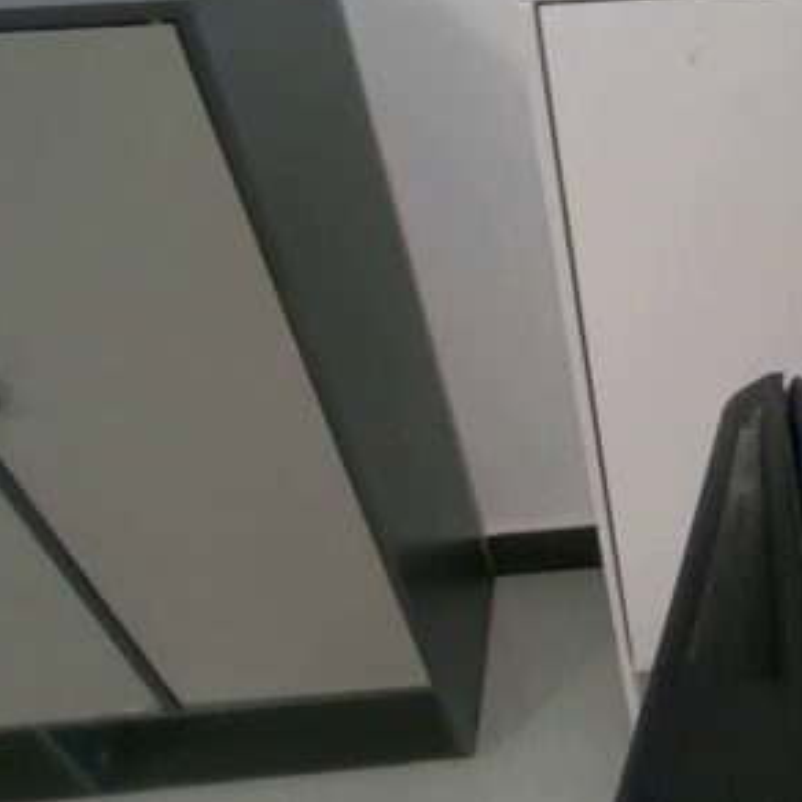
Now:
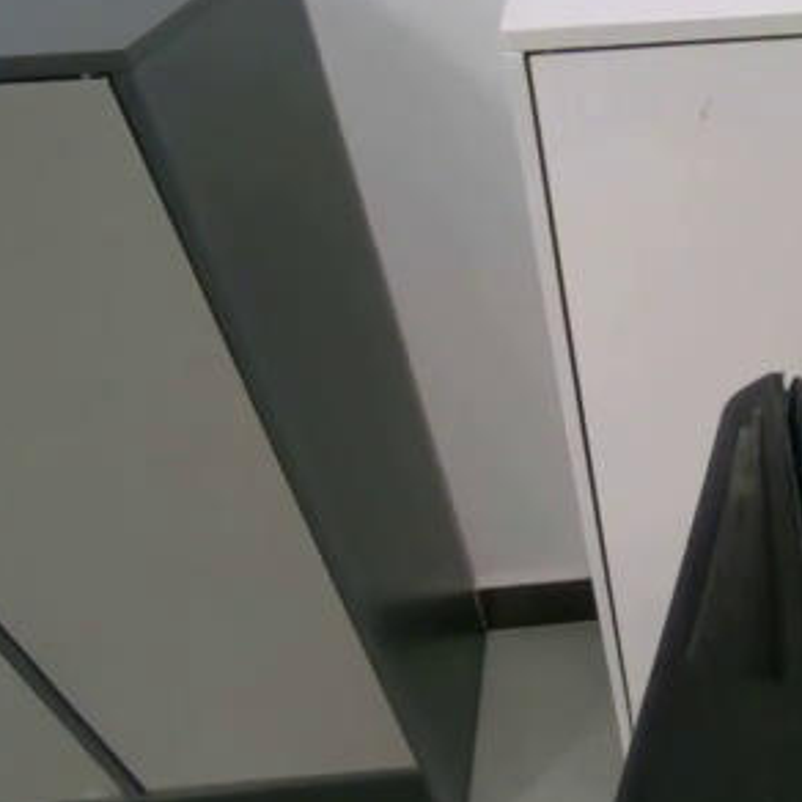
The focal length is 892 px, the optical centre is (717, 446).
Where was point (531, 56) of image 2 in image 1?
[540, 5]
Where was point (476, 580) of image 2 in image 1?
[484, 527]
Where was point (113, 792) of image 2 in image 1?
[153, 706]
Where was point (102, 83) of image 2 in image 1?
[169, 28]
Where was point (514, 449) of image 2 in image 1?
[522, 398]
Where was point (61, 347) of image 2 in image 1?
[124, 270]
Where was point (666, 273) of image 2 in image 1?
[659, 206]
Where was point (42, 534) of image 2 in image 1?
[99, 448]
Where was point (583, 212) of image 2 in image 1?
[586, 149]
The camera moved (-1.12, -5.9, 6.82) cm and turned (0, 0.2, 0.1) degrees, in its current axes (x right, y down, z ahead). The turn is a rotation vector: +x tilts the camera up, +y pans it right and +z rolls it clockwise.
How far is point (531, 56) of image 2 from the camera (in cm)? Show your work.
Match in image 1: (540, 5)
Lens distortion: small
Corrected for the turn = (540, 5) rotated by (0, -0.2, -0.1) degrees = (536, 5)
Disparity in y = 5 - 56 = -51 px
Pixels from centre = 5 - 446 = -441 px
Depth = (focal length * move down - pixels from centre * move ahead) / disparity = (892 * (-5.9) - (-441) * 6.82) / (-51) = (-5262.8 - (-3007.62)) / (-51) = -2255.18 / (-51) = 44.2 cm
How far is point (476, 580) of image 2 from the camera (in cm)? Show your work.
Match in image 1: (484, 527)
Lens distortion: small
Corrected for the turn = (484, 527) rotated by (0, -0.2, -0.1) degrees = (481, 527)
Disparity in y = 527 - 580 = -53 px
Pixels from centre = 527 - 446 = 81 px
Depth = (focal length * move down - pixels from centre * move ahead) / disparity = (892 * (-5.9) - 81 * 6.82) / (-53) = (-5262.8 - 552.42) / (-53) = -5815.22 / (-53) = 109.7 cm
